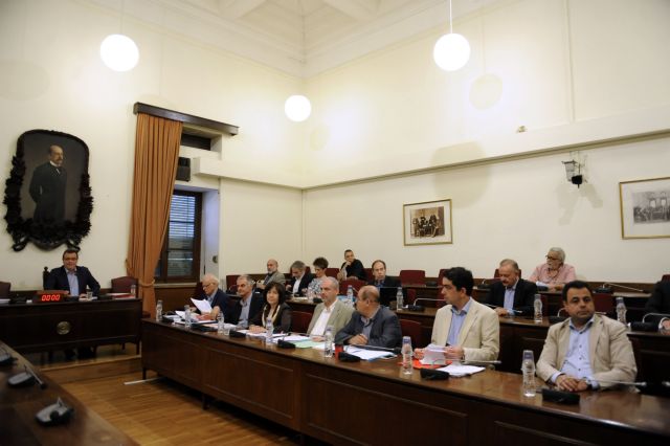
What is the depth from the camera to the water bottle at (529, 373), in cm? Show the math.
Opposite edges: (527, 349), (529, 397)
Physical size parallel to the image plane ≈ 24.5 cm
Apparent size = √((529 - 527)² + (397 - 349)²) = 48 px
Focal length ≈ 450 px
Depth = focal length · physical size / apparent size = 450 · 24.5 / 48 = 229.7 cm
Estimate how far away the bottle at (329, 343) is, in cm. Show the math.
Opposite edges: (328, 326), (328, 357)
Physical size parallel to the image plane ≈ 22.7 cm
Apparent size = 357 - 326 = 31 px
Depth = focal length · physical size / apparent size = 450 · 22.7 / 31 = 329.5 cm
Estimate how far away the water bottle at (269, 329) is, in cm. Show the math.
Opposite edges: (269, 314), (270, 345)
Physical size parallel to the image plane ≈ 24.9 cm
Apparent size = √((270 - 269)² + (345 - 314)²) = 31 px
Depth = focal length · physical size / apparent size = 450 · 24.9 / 31 = 361.5 cm
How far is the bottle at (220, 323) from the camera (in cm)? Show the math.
Opposite edges: (220, 311), (220, 333)
Physical size parallel to the image plane ≈ 21.4 cm
Apparent size = 333 - 311 = 22 px
Depth = focal length · physical size / apparent size = 450 · 21.4 / 22 = 437.7 cm
